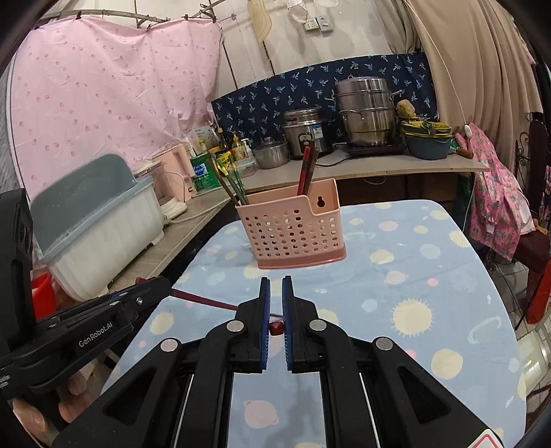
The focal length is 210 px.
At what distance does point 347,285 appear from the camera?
1.117 feet

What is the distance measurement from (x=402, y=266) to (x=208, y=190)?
82.5 cm

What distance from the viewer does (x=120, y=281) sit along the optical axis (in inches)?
16.88

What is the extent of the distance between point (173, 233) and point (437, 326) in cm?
67.9

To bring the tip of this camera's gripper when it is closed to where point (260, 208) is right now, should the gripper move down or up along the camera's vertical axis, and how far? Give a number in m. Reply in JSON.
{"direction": "up", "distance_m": 0.077}

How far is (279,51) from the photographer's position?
3.386 feet

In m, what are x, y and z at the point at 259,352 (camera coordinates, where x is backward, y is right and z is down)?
(-0.064, -0.006, 0.041)

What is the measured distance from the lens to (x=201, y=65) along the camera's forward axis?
100.6cm

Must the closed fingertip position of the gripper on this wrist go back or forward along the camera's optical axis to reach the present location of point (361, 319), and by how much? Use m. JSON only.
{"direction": "forward", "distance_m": 0.145}

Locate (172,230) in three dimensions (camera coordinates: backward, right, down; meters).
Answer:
(-0.620, -0.330, -0.005)

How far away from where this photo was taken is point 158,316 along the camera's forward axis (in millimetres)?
385

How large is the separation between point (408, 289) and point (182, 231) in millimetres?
585

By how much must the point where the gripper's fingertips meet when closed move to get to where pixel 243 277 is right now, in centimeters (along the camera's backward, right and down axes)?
(-30.9, -7.0, 5.9)

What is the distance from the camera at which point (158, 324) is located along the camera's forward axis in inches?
14.35

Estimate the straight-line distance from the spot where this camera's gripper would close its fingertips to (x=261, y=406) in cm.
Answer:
19.5

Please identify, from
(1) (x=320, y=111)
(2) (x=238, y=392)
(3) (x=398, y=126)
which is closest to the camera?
(2) (x=238, y=392)

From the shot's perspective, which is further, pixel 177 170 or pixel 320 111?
pixel 320 111

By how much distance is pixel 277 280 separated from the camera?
399 mm

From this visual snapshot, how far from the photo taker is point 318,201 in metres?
0.412

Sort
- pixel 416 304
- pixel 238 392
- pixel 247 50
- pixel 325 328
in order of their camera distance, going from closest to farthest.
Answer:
pixel 325 328 → pixel 238 392 → pixel 416 304 → pixel 247 50

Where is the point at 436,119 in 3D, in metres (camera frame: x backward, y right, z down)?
(-0.811, 0.880, -0.618)

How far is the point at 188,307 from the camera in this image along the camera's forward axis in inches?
15.53

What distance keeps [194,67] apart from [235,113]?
45.0 cm

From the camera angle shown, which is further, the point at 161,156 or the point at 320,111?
the point at 320,111

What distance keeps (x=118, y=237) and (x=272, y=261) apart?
1.266 feet

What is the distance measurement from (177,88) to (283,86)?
63.5 centimetres

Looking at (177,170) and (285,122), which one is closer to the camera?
(177,170)
